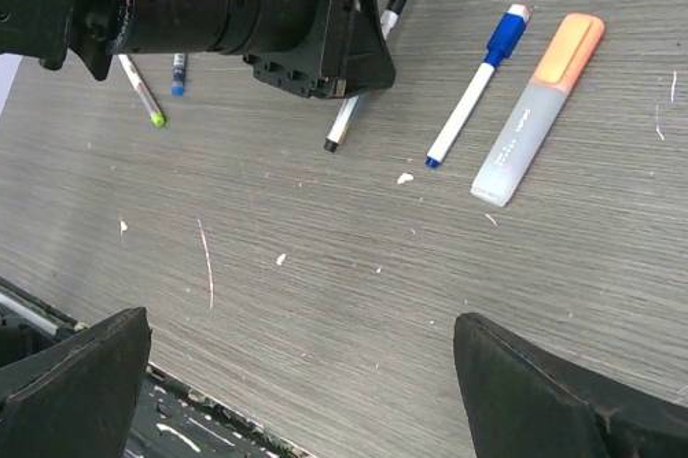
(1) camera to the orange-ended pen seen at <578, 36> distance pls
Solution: 296 millimetres.
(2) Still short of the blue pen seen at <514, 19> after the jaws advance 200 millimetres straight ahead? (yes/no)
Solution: Yes.
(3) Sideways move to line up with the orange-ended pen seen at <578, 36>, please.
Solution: 153 millimetres right.
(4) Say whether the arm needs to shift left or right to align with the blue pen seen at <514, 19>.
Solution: Right.
